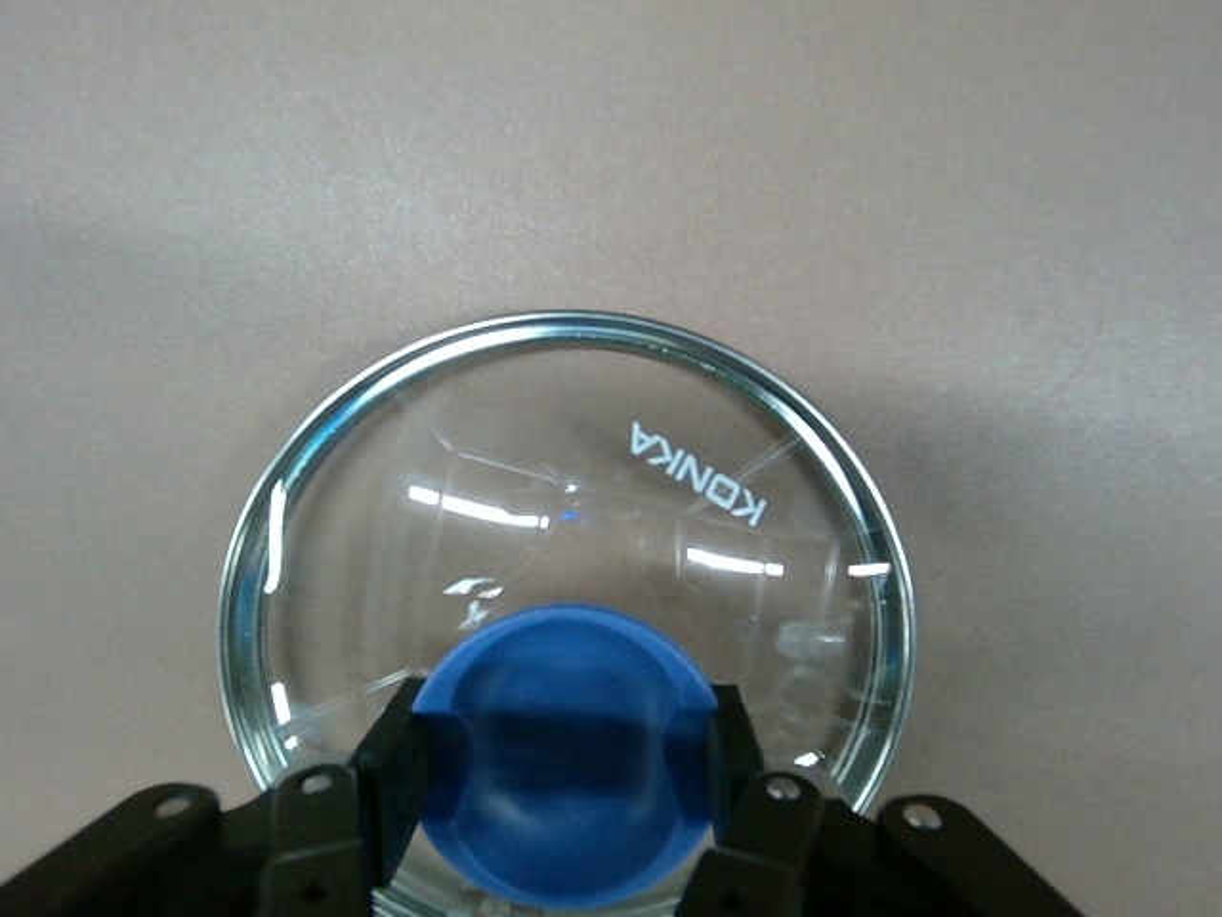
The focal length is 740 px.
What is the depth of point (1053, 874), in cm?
20.7
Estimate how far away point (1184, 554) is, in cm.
19.1
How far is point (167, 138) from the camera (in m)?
0.177
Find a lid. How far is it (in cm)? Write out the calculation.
Location: (596, 459)
Edges: (231, 542), (905, 566)
Size in pixels = sqrt((905 - 231)^2 + (566 - 542)^2) = 674 px
Real size: about 16.5 cm
Distance from the camera = focal length * real size / size in pixels = 740 * 16.5 / 674 = 18.1 cm
